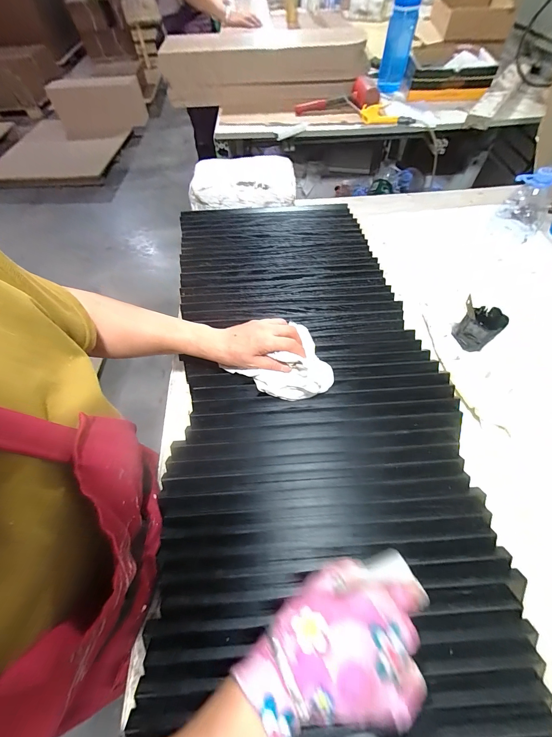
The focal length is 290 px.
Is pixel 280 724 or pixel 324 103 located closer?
pixel 280 724

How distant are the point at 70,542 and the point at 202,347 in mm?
264

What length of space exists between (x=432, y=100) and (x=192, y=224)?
124.9 centimetres

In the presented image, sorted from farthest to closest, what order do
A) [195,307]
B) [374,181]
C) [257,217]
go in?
[374,181] → [257,217] → [195,307]

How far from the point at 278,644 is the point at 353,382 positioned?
0.313 m

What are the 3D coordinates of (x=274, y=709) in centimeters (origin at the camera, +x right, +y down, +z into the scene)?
(-0.1, 24.9, 20.8)

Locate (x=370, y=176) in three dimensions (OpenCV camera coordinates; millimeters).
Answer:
(511, -1034, 1539)

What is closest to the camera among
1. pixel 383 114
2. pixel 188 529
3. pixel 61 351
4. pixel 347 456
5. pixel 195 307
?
pixel 61 351

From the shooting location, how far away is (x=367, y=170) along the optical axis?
1562 millimetres

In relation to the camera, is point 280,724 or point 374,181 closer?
point 280,724

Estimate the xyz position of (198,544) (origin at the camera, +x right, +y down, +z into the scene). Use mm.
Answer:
(-91, 207, 336)

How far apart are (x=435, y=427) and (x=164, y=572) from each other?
38.5 centimetres

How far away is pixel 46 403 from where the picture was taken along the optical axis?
0.650 feet

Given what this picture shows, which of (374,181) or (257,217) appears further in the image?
(374,181)

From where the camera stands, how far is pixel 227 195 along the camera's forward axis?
680 mm

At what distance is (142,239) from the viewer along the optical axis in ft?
8.065

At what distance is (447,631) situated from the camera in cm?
29.1

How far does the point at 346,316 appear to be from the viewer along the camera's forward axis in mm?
511

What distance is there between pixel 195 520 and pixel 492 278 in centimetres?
71.9

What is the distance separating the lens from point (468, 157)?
58.44 inches

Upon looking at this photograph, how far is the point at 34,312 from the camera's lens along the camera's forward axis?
0.662 ft

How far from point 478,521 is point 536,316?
44.5cm

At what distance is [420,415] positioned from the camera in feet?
1.337
